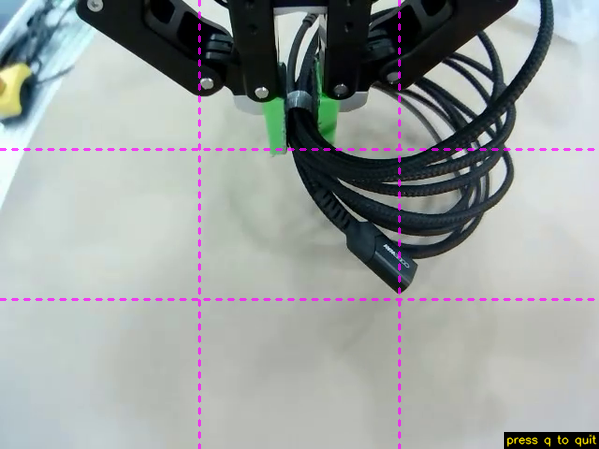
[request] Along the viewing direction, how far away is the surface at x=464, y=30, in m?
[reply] Around 0.077 m.
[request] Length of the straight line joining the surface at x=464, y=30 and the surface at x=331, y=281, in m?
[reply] Approximately 0.141 m.
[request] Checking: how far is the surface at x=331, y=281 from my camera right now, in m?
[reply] 0.185 m from the camera.
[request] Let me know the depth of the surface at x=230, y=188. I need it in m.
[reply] About 0.203 m from the camera.
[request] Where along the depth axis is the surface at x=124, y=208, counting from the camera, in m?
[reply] 0.199 m or so.
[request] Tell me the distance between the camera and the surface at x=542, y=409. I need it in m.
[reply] That's 0.153 m.
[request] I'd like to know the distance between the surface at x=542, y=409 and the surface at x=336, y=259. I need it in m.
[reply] approx 0.173 m
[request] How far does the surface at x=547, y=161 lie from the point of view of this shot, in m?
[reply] Depth: 0.211 m.
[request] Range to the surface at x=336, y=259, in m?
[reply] Its depth is about 0.188 m.
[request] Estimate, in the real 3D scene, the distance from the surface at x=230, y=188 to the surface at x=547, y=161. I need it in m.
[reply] The distance is about 0.234 m.
